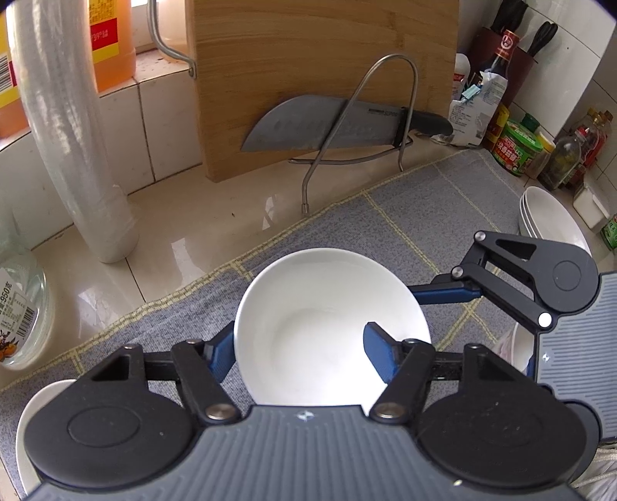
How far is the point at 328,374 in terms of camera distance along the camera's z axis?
152 mm

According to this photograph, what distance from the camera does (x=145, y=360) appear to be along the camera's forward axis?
0.083 m

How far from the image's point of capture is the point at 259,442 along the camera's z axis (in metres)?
0.048

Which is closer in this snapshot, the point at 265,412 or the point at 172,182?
the point at 265,412

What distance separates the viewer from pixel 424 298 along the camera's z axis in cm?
16.2

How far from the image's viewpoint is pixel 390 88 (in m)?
0.237

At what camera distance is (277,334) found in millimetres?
154

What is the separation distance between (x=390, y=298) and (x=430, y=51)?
298 mm

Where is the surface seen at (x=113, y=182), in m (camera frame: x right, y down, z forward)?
(-0.133, -0.053, 0.162)

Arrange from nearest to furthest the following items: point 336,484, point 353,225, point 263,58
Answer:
point 336,484 → point 263,58 → point 353,225

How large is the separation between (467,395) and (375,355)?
0.069 metres

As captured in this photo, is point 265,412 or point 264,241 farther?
point 264,241

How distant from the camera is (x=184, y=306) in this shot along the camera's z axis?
0.623ft

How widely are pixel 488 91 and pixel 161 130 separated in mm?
481

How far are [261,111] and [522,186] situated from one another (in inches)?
20.20

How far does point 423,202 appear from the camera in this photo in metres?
0.310

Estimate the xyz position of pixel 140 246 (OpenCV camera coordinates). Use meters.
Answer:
(-0.138, -0.010, 0.212)

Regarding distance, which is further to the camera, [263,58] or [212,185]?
[212,185]

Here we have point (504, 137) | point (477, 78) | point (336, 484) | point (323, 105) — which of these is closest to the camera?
point (336, 484)

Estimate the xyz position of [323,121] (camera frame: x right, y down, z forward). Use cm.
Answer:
(1.4, -10.9, 21.0)

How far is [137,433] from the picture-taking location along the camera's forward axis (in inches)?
1.83

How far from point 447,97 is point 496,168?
0.581ft

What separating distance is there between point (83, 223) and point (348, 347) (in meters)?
0.199
